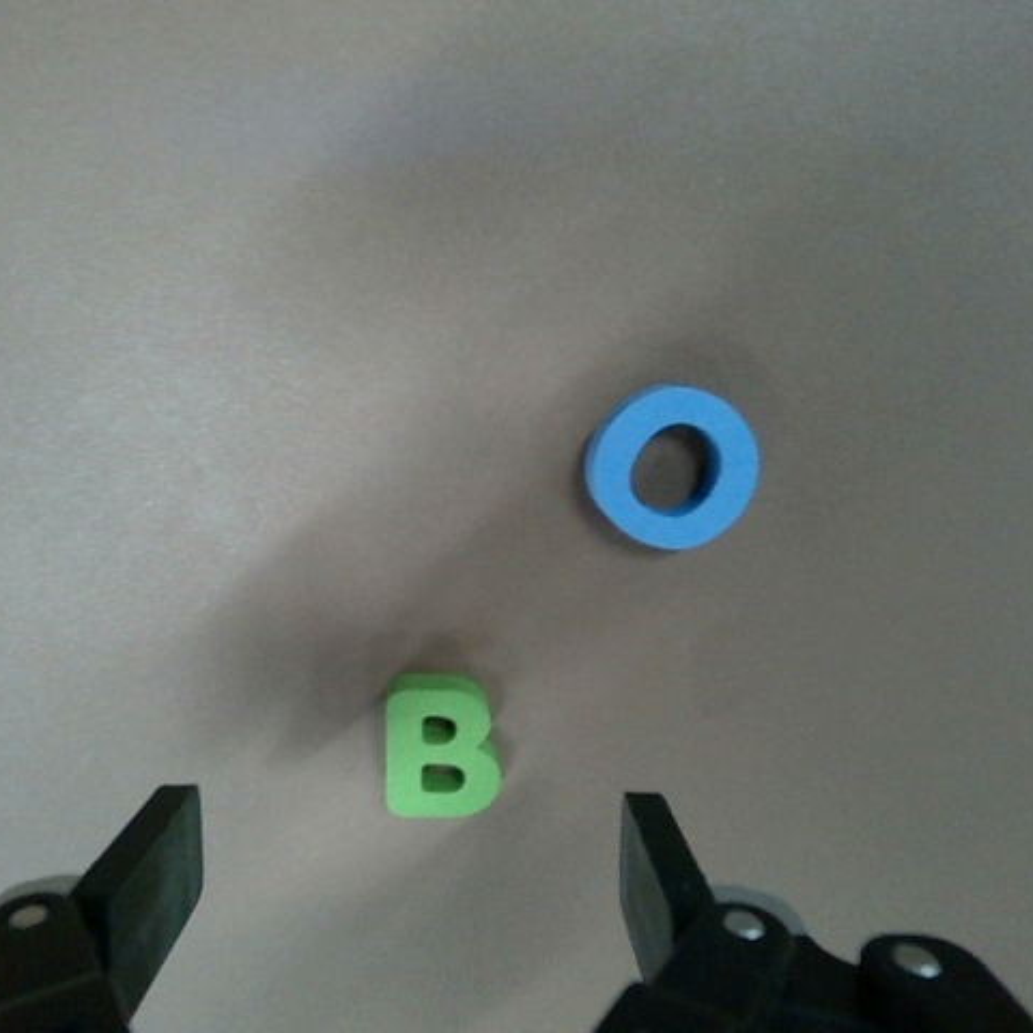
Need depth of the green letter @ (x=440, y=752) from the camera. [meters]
Somewhere near 0.184 meters.
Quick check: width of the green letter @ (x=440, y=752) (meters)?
Something like 0.023 meters.
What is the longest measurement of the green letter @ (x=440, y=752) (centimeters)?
Estimated 3.3 centimeters.
